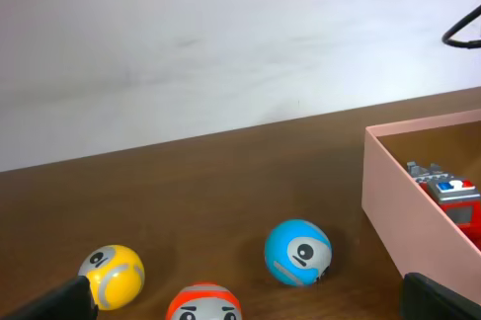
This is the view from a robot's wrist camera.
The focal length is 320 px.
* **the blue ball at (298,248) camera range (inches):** 10.4
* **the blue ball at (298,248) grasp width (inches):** 2.2
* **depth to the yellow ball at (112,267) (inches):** 10.9
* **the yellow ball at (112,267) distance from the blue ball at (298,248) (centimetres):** 16.1
